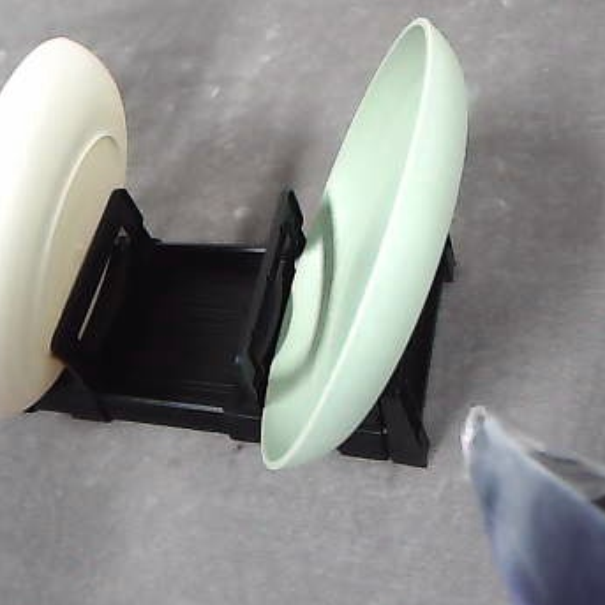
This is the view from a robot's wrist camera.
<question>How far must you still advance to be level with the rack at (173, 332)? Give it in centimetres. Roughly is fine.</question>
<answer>Still 31 cm.</answer>
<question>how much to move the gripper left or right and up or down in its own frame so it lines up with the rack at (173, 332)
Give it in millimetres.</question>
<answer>Move 29 mm to the left and 127 mm down.</answer>
